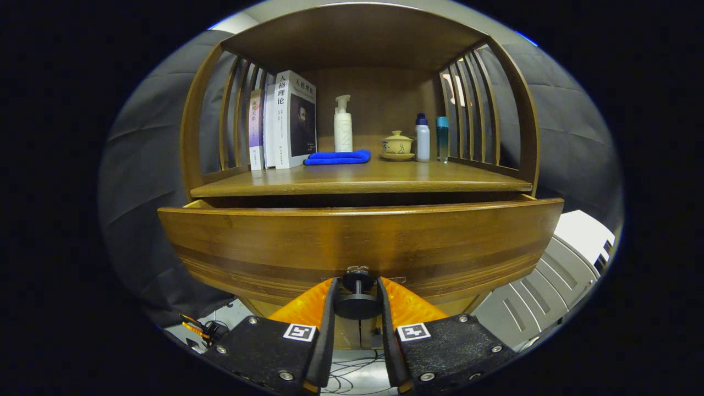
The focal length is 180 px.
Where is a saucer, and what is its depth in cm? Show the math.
Pixel: (394, 157)
Opposite edges: (380, 156), (412, 157)
Size in pixels = sqrt((412 - 380)^2 + (157 - 156)^2) = 32 px
Physical size ≈ 7.5 cm
Depth = focal length * physical size / size in pixels = 180 * 7.5 / 32 = 42.2 cm
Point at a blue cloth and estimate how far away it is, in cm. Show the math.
Pixel: (358, 157)
Opposite edges: (305, 159), (370, 155)
Size in pixels = sqrt((370 - 305)^2 + (159 - 155)^2) = 65 px
Physical size ≈ 14.4 cm
Depth = focal length * physical size / size in pixels = 180 * 14.4 / 65 = 39.9 cm
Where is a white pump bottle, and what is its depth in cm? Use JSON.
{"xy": [343, 117], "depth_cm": 38.2}
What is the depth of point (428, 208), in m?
0.114
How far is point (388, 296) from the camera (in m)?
0.101
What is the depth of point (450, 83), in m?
0.356
